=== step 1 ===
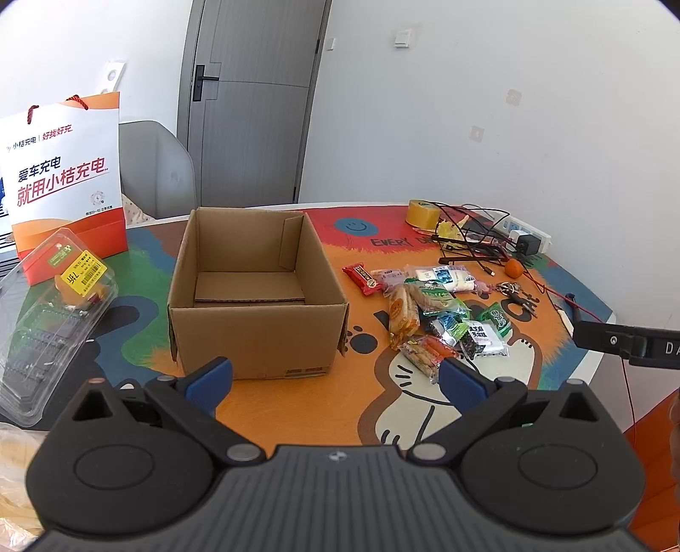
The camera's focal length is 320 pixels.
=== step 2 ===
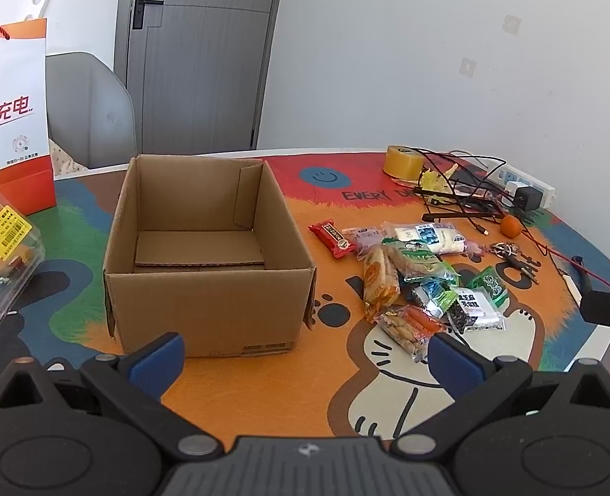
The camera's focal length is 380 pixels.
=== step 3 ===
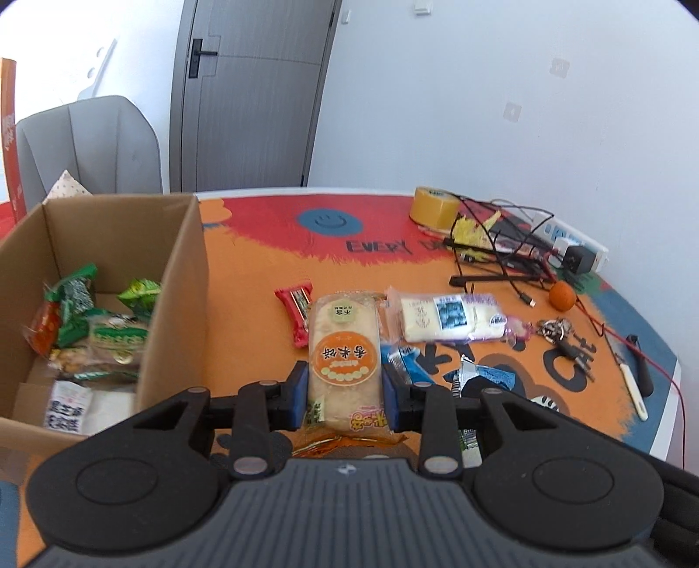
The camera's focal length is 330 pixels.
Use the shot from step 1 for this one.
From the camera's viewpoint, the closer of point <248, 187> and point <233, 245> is point <233, 245>.
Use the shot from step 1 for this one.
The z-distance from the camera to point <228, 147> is 179.4 cm.
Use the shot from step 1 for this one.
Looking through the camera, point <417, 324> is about 36.0 cm away.
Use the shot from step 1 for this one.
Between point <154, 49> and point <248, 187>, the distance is 116.3 cm.
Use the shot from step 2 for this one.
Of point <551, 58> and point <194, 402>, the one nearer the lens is point <194, 402>.
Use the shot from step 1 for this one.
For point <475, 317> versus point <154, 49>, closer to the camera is point <475, 317>.
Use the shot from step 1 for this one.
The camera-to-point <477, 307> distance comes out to 48.6 cm.
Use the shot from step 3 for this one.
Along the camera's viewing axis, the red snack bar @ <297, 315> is 26.7 cm out.
